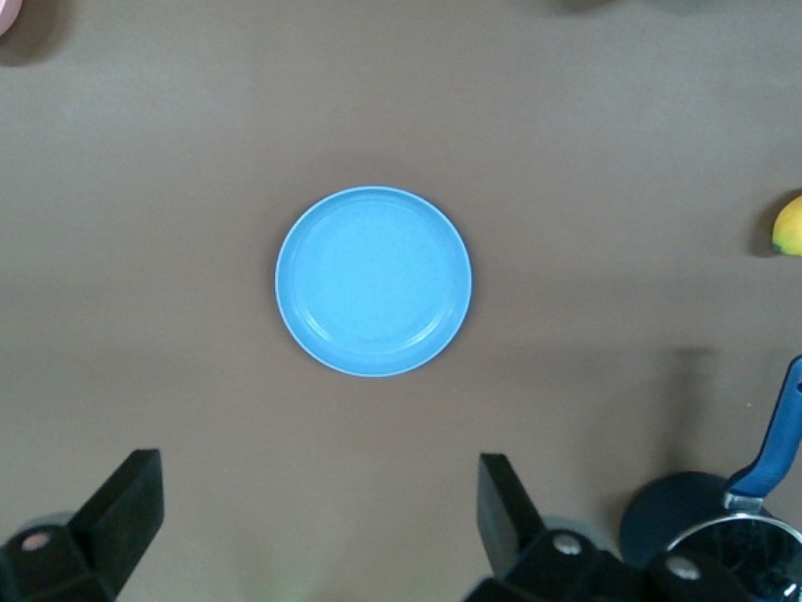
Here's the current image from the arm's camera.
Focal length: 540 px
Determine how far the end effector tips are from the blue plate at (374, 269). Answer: Approx. 15.9 in.
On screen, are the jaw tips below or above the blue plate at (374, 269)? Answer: Below.
